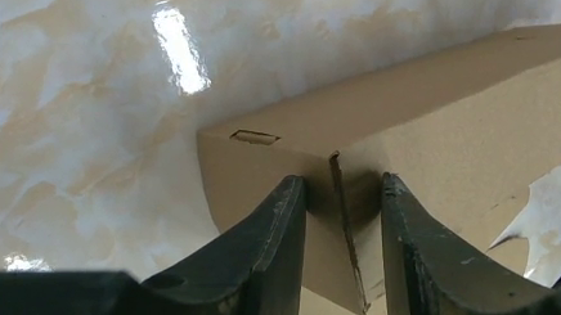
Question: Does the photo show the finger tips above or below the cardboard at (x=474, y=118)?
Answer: The finger tips appear below the cardboard at (x=474, y=118) in the photo.

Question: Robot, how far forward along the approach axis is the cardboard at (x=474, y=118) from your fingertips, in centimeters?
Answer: Still 3.2 centimeters.

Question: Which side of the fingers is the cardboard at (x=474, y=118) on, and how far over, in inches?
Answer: Estimate: 1.8 inches right.

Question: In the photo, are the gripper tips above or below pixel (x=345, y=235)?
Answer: In the photo, the gripper tips are above pixel (x=345, y=235).

